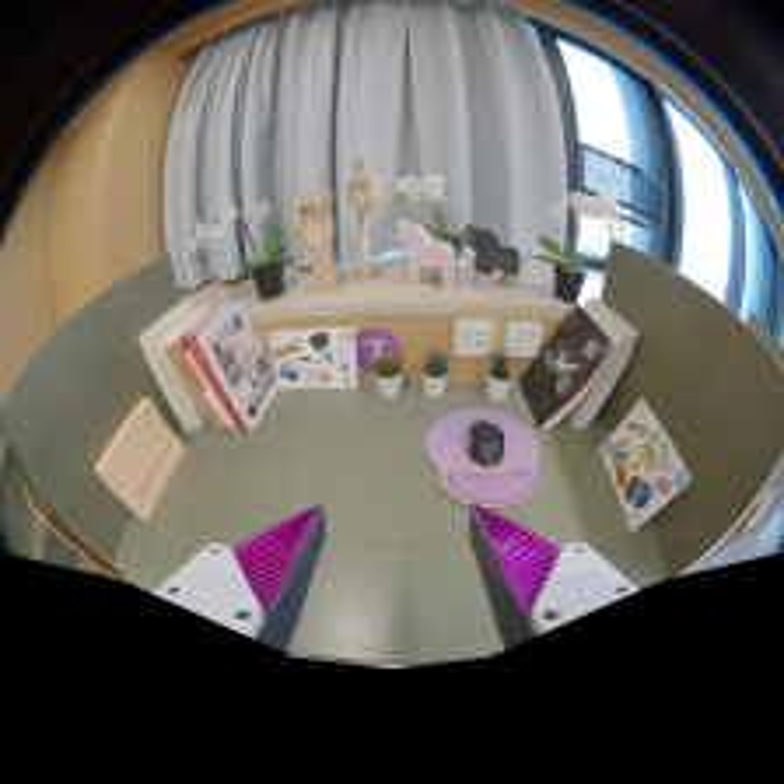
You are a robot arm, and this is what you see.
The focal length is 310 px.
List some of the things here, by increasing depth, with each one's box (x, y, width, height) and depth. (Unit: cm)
1. book: [570, 301, 70, 129], 45.2 cm
2. purple mouse pad: [424, 410, 115, 98], 48.8 cm
3. book: [136, 301, 70, 129], 49.3 cm
4. black computer mouse: [469, 420, 35, 46], 52.5 cm
5. book: [186, 301, 90, 129], 56.5 cm
6. wooden hand model: [290, 192, 46, 102], 57.0 cm
7. book: [518, 304, 94, 123], 58.1 cm
8. small potted plant: [532, 238, 52, 66], 58.5 cm
9. wooden mannequin figure: [346, 158, 42, 118], 61.4 cm
10. white potted orchid: [396, 175, 70, 77], 61.6 cm
11. black horse figurine: [466, 224, 56, 52], 62.7 cm
12. pink horse figurine: [396, 220, 59, 67], 63.5 cm
13. white potted orchid: [192, 200, 95, 98], 65.5 cm
14. small potted plant: [486, 350, 28, 49], 66.8 cm
15. small potted plant: [374, 354, 28, 45], 67.4 cm
16. small potted plant: [424, 354, 24, 42], 67.8 cm
17. purple round sign: [357, 329, 45, 42], 69.3 cm
18. book: [270, 326, 87, 62], 70.6 cm

